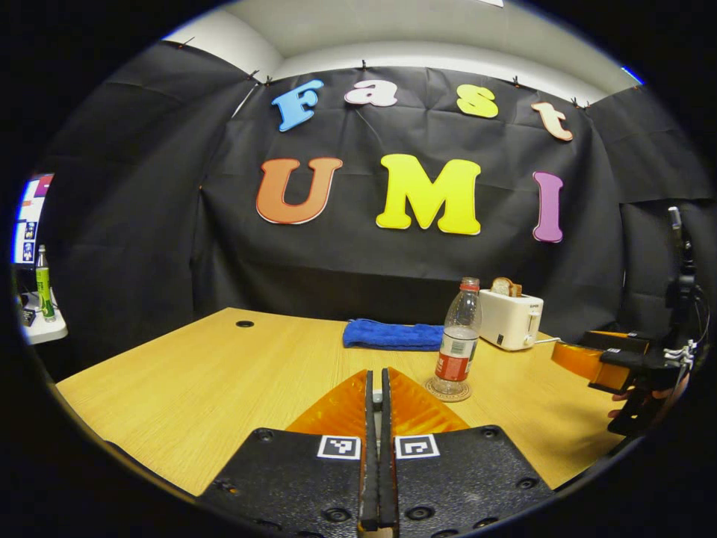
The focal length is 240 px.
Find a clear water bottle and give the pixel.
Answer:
(456,344)

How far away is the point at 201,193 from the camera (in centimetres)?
77.4

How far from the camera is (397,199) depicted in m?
0.742

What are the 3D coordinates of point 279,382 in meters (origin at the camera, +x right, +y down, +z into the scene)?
(-0.137, 0.216, 0.346)

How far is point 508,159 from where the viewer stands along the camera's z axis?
0.674m

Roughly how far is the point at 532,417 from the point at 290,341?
534 millimetres

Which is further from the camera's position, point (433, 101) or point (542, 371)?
point (433, 101)

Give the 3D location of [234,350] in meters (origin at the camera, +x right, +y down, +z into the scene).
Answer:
(-0.268, 0.193, 0.436)

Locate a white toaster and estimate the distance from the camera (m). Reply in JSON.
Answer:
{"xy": [511, 320], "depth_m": 0.488}

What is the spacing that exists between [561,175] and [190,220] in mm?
1445

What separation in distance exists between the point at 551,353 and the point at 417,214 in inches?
24.92

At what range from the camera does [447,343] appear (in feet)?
1.074

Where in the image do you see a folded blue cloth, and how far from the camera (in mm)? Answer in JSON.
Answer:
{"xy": [392, 334], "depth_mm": 592}

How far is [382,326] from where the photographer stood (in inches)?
25.52

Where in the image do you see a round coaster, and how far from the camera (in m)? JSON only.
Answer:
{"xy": [452, 397], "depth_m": 0.315}

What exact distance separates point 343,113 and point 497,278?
3.072 ft

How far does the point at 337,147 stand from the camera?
801mm

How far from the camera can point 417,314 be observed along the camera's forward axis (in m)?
0.726

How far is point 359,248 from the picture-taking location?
29.20 inches

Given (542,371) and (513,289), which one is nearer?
(542,371)

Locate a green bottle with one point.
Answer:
(42, 285)

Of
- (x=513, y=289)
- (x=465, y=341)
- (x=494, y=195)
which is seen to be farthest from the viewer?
(x=494, y=195)
